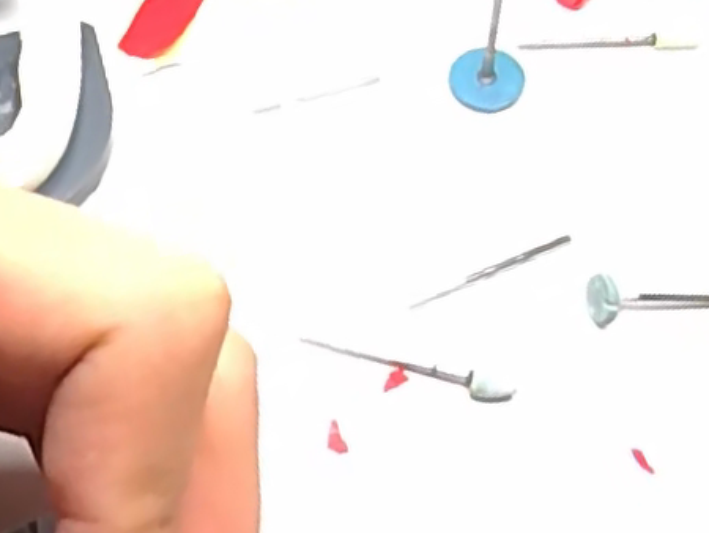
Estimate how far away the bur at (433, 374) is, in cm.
20.4
